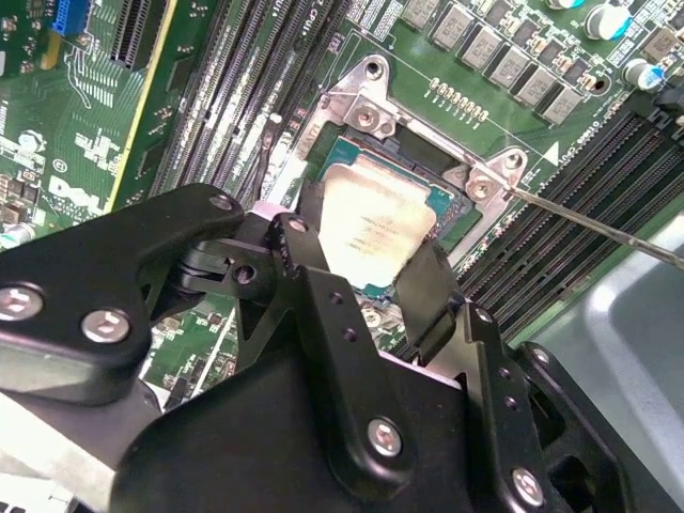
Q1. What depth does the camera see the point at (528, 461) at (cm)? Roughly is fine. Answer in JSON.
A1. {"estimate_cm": 7}

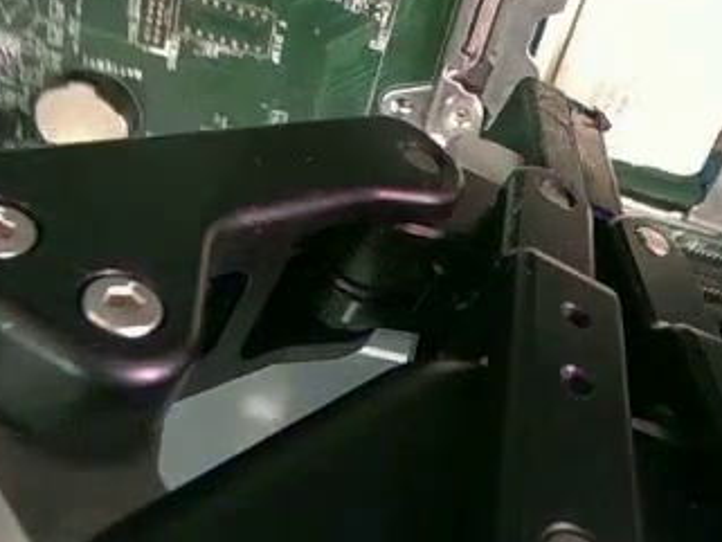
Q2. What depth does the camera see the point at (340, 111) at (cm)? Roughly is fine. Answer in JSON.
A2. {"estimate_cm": 20}

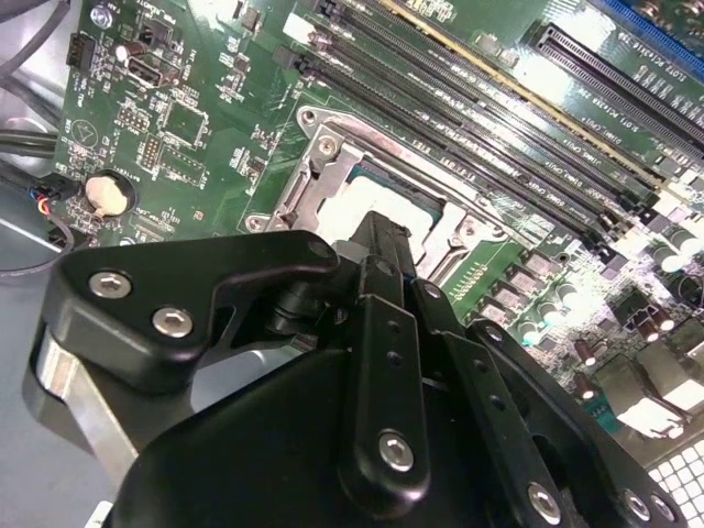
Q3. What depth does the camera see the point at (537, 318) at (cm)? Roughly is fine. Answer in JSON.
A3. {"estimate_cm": 21}

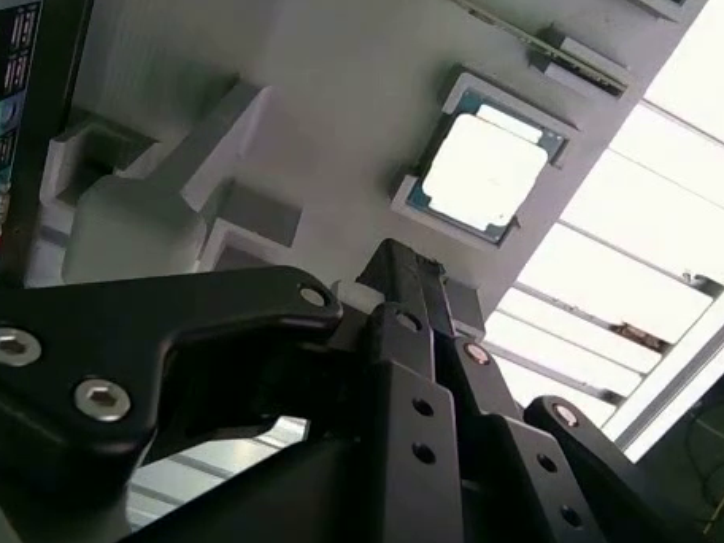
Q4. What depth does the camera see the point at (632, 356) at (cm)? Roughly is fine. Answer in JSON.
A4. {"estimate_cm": 34}

